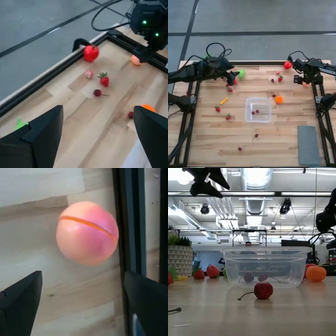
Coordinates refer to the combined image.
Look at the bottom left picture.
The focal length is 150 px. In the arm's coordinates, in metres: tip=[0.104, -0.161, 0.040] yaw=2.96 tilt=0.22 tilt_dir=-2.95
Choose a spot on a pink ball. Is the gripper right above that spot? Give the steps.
Pink ball: pixel (86, 232)
Spot straight below the gripper: (81, 268)
Gap right in the picture ≈ 0.001 m
Gap up in the picture ≈ 0.031 m
Picture right, in the arm's axes = (cos(yaw), sin(yaw)) = (cos(2.96), sin(2.96)) = (-0.984, 0.181)
Picture up, in the arm's axes = (-sin(yaw), cos(yaw)) = (-0.181, -0.984)
Move = gap right × picture right + gap up × picture up = 0.001 × (-0.984, 0.181) + 0.031 × (-0.181, -0.984) = (-0.007, -0.030) m
Target = tip + move = (0.104, -0.161) + (-0.007, -0.030) = (0.097, -0.191) m
Distance to move = √((-0.007)² + (-0.030)²) = 0.031 m
Lined up (within 0.02 m)? 0.031 ≥ 0.02, so no
